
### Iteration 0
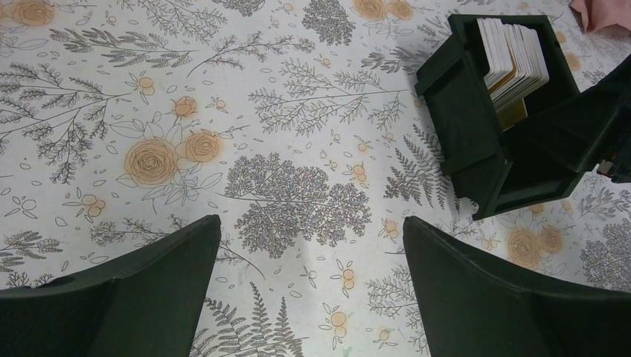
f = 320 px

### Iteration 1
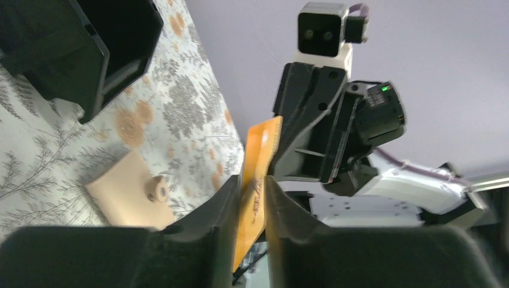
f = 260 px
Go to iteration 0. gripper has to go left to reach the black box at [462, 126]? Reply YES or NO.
NO

